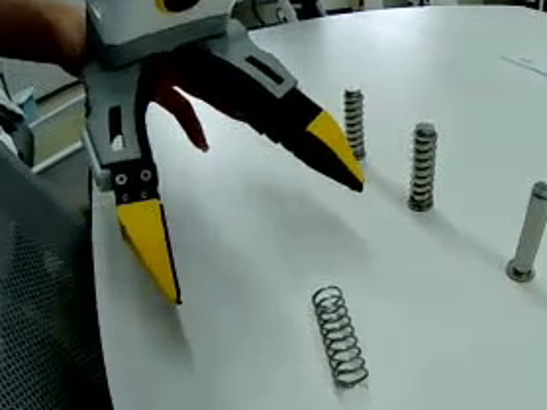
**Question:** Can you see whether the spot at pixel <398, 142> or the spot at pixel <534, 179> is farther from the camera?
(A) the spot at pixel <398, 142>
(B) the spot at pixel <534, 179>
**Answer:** (A)

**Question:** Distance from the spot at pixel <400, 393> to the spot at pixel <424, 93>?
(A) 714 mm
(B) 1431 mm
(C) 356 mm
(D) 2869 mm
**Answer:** (C)

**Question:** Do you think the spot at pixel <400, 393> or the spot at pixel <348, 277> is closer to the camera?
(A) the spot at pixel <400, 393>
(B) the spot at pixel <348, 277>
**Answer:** (A)

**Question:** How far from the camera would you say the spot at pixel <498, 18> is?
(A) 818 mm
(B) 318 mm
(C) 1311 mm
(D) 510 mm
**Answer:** (A)

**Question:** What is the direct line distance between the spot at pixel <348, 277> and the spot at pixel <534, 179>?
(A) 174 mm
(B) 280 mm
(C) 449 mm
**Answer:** (A)

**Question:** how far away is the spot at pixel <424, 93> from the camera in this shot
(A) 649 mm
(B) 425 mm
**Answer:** (B)

